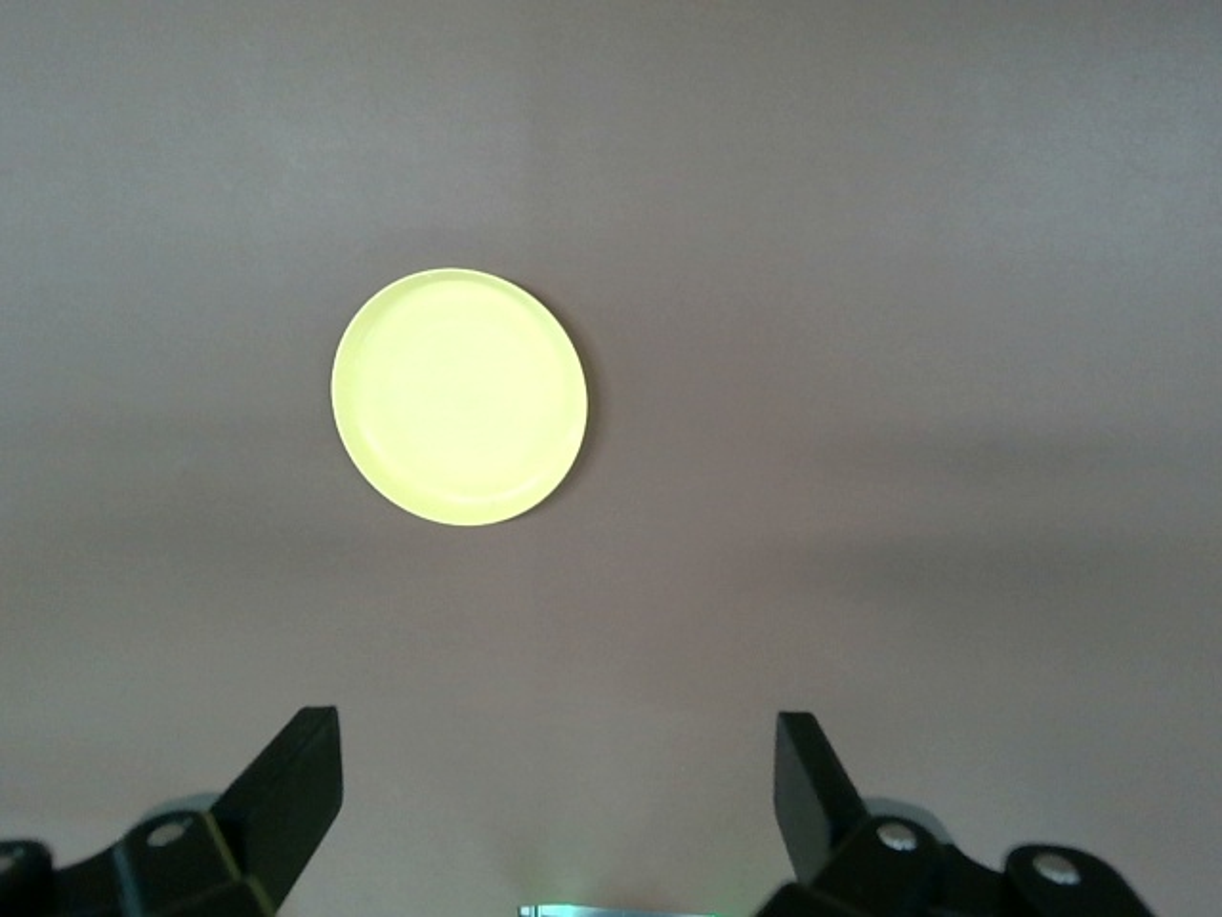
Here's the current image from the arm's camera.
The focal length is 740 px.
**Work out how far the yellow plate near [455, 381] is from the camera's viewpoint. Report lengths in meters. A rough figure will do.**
0.54 m

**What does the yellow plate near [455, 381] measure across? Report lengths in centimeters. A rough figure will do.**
19 cm

